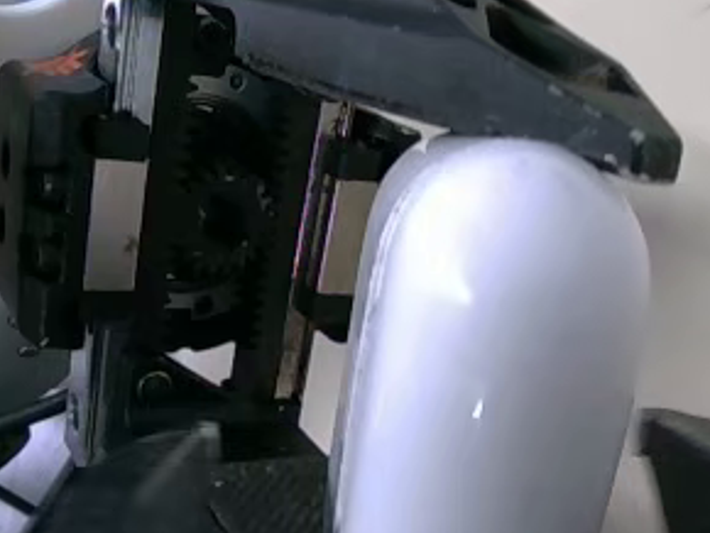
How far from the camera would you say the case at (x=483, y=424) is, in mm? The case at (x=483, y=424) sits about 74 millimeters away.
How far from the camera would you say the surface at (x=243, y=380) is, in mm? The surface at (x=243, y=380) sits about 150 millimeters away.
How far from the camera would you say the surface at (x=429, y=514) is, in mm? The surface at (x=429, y=514) sits about 74 millimeters away.
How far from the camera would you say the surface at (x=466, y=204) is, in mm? The surface at (x=466, y=204) sits about 77 millimeters away.
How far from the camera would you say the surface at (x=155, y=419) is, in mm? The surface at (x=155, y=419) sits about 143 millimeters away.
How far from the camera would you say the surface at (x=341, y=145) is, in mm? The surface at (x=341, y=145) sits about 145 millimeters away.
